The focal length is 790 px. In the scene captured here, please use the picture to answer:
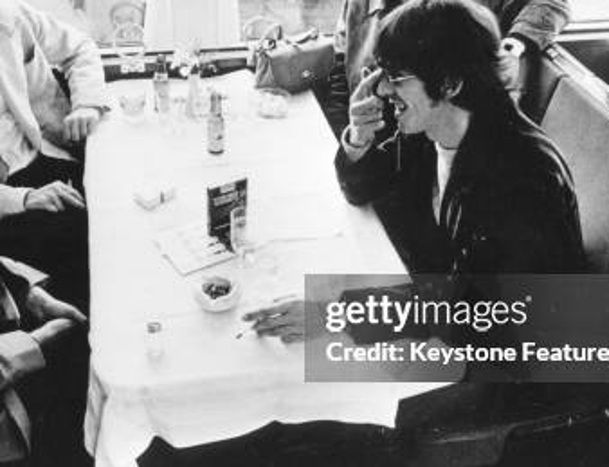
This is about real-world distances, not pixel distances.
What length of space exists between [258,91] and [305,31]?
530 mm

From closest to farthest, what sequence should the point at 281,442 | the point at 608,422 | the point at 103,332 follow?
the point at 103,332 < the point at 281,442 < the point at 608,422

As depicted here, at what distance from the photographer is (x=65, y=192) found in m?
2.52

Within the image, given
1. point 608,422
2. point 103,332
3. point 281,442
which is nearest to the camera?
point 103,332

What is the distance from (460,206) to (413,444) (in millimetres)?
618

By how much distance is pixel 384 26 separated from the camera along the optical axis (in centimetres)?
203

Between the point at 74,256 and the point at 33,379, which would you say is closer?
the point at 33,379

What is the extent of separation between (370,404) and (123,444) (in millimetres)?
576

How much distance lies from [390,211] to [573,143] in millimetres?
641

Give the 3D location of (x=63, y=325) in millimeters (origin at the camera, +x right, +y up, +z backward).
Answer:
(-646, -248, -2083)

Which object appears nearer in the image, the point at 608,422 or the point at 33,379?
the point at 33,379

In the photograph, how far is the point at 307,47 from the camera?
112 inches

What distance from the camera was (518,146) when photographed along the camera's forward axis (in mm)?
1956

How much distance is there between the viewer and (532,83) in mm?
2960

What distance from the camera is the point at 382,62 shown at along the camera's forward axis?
2046 millimetres

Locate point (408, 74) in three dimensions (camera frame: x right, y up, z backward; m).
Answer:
(0.26, 0.40, -2.01)

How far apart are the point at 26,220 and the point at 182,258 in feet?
2.37

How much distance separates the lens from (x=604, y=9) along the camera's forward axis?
3684 mm

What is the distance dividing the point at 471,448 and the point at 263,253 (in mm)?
698

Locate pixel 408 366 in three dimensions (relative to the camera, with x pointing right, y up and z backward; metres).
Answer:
(0.23, -0.30, -1.87)

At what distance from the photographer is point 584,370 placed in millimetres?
2072

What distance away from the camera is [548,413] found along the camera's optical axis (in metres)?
2.05

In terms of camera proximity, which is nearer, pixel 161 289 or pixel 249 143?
pixel 161 289
